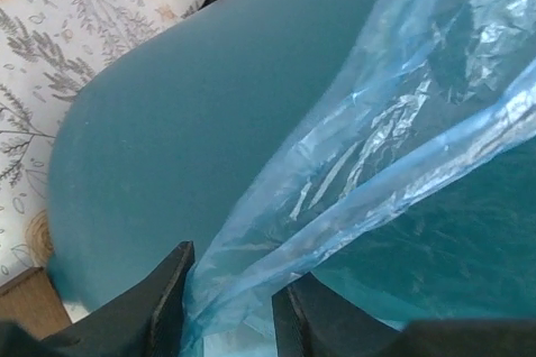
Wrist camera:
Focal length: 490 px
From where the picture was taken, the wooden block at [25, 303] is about 0.254 meters away.
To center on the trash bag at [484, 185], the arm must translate right.
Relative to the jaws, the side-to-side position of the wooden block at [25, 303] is 0.112 meters to the left.
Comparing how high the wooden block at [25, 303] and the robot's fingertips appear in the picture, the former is lower.
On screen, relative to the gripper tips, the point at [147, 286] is lower.
